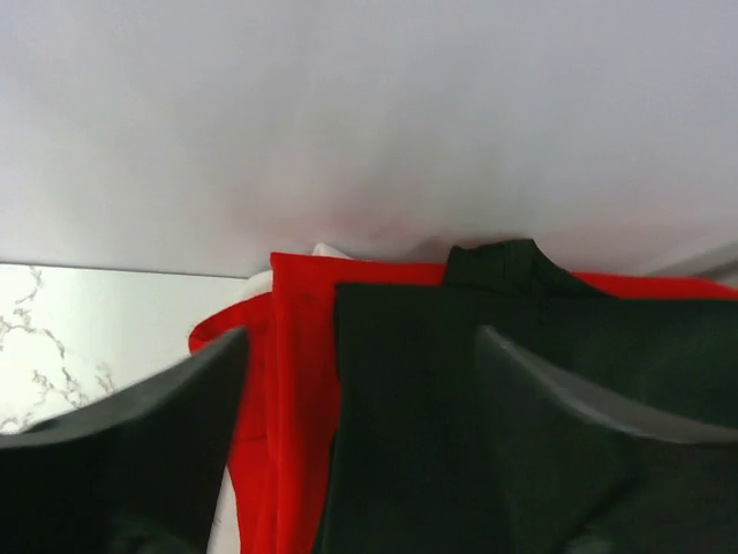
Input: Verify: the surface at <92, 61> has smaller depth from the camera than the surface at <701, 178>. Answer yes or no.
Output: Yes.
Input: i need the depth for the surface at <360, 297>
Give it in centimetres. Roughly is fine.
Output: 20
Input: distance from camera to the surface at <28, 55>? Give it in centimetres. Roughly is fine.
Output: 11
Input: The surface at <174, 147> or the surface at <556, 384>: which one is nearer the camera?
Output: surface at <556, 384>
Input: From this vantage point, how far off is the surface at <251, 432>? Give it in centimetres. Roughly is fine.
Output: 21
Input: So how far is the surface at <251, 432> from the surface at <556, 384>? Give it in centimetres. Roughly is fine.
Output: 15
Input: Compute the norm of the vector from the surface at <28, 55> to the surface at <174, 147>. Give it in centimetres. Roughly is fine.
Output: 4
